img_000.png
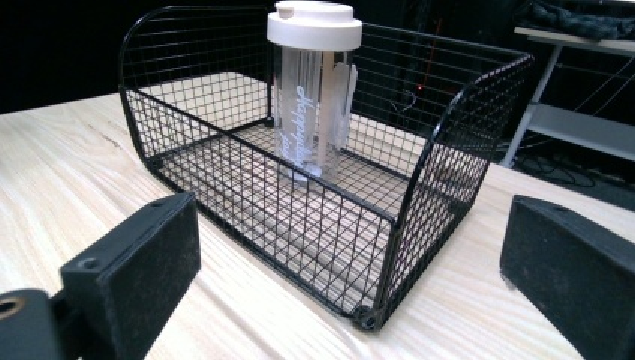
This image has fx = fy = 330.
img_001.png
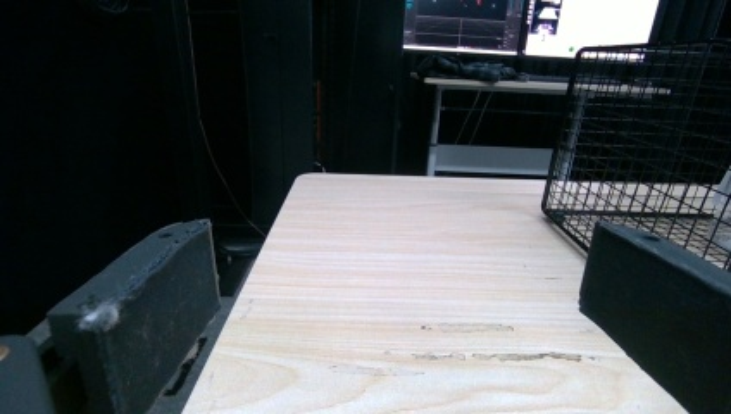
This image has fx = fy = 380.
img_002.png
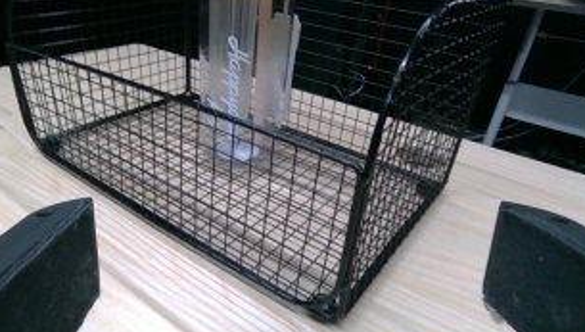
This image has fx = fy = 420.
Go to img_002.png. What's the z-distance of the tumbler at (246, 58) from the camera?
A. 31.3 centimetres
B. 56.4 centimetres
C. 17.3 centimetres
A.
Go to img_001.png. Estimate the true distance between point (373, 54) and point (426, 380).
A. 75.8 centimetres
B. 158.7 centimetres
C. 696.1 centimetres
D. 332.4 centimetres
B.
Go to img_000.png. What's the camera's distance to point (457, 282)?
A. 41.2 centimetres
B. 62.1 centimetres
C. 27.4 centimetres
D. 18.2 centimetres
C.
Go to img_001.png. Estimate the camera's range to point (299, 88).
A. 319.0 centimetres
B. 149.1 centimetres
B.
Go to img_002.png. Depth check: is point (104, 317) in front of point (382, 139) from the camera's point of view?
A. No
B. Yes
A.
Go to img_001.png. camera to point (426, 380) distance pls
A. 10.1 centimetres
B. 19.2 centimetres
B.
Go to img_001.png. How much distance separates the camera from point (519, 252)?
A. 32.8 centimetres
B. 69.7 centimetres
A.
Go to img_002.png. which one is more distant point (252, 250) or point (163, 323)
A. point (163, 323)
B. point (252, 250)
B.
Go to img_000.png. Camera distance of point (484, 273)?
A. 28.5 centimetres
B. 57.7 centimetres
A.
